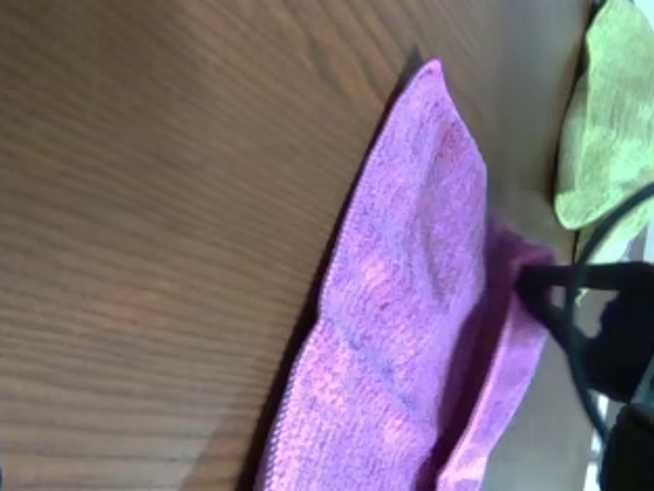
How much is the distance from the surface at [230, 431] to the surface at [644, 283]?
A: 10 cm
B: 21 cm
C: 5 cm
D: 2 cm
B
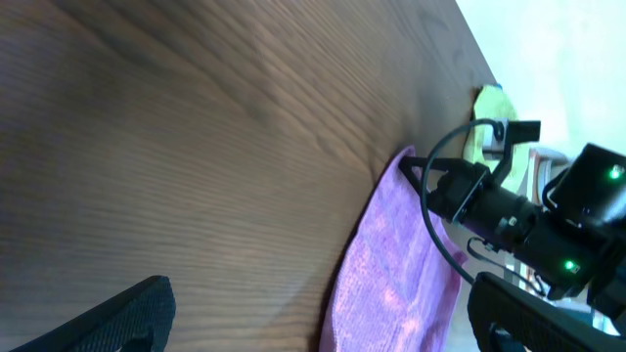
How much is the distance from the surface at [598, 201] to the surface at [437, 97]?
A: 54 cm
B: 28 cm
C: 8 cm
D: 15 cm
B
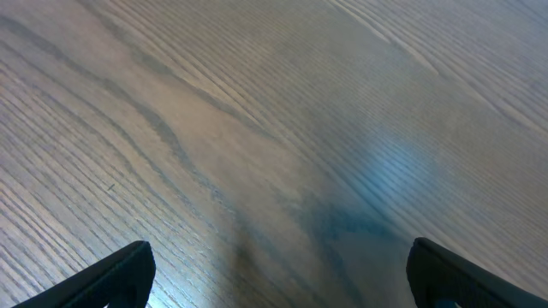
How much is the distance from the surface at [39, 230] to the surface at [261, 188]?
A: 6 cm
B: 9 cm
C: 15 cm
C
